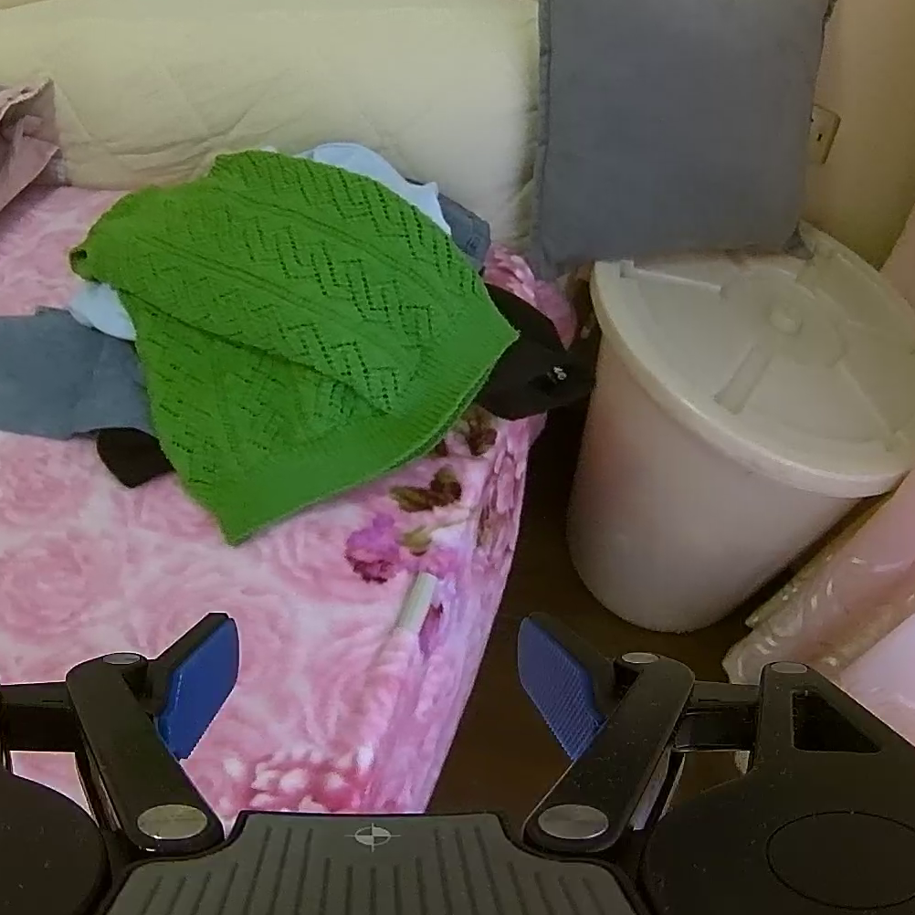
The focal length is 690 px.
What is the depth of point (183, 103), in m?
0.790
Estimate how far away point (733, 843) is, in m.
0.051
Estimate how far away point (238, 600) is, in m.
0.542
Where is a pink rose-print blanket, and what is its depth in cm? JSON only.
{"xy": [31, 564], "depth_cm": 57.4}
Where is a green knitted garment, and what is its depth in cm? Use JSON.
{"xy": [315, 333], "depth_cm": 53.5}
